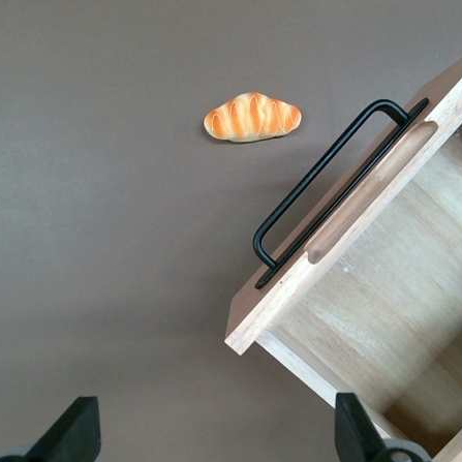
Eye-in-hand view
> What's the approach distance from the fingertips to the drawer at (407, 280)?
0.237m
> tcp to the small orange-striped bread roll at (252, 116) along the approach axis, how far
0.408m
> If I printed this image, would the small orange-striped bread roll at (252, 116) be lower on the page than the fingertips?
No
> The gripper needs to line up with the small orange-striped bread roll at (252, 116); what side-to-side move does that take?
Right by 0.025m
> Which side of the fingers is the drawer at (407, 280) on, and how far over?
Right by 0.176m
